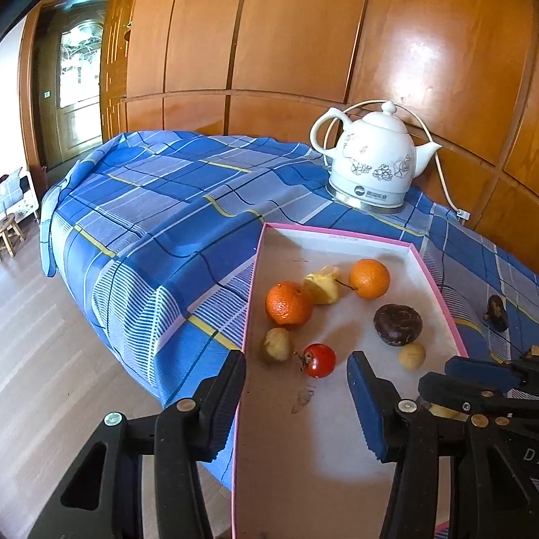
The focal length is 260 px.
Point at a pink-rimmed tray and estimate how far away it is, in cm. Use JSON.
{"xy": [307, 476], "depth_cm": 13.3}
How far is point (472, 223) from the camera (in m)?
0.487
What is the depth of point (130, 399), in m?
0.593
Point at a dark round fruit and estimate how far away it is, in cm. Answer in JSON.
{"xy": [397, 324], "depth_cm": 20.4}
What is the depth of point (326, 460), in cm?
14.3
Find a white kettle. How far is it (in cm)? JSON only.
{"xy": [376, 159], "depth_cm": 35.2}
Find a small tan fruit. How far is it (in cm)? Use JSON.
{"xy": [277, 345], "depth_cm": 17.8}
